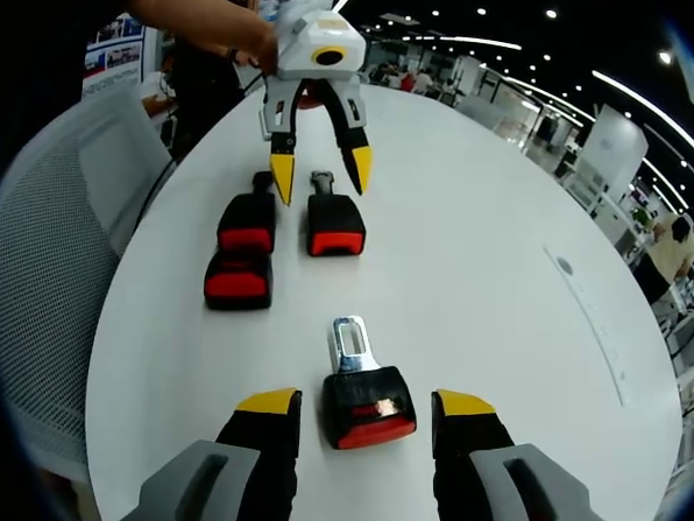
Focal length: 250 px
| viewer distance to pixel <309, 248> (cm) | 21.7 |
| pixel <458, 321> depth (from camera) (cm) | 19.8 |
| deeper of pixel <405, 317> and pixel <401, 394> | pixel <405, 317> |
| camera-to-pixel <246, 99> distance (cm) | 65.6 |
| camera range to pixel <384, 339> (cm) | 17.8 |
